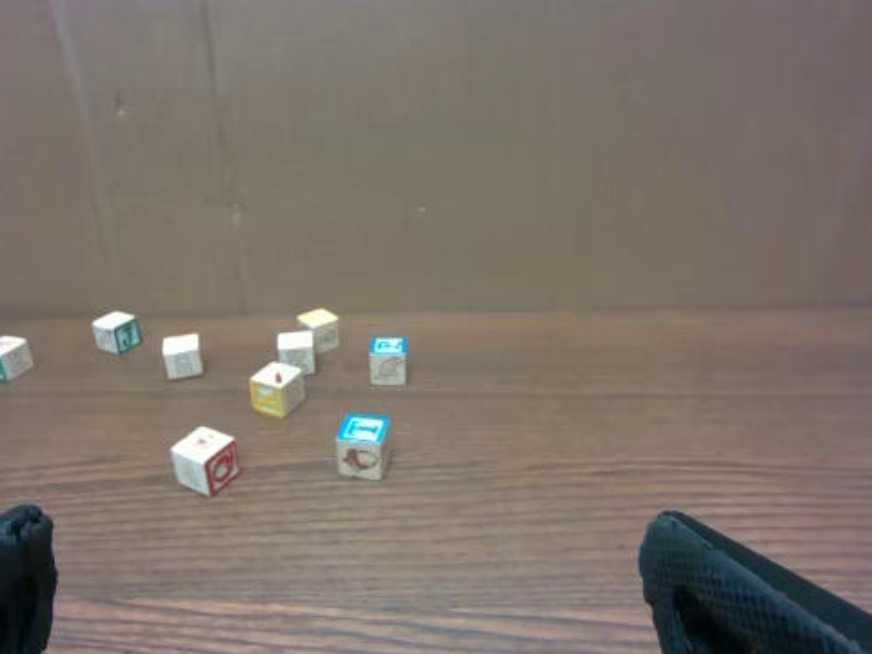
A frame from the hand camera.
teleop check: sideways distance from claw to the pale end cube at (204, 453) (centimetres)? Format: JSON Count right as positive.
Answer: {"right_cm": -10.2}
